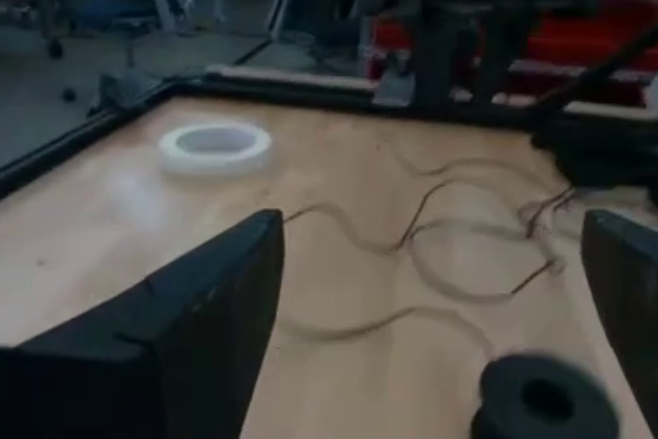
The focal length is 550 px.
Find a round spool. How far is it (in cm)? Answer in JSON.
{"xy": [545, 400], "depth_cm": 26.7}
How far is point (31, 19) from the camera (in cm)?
402.2
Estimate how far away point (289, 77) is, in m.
0.851
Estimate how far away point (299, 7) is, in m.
3.134
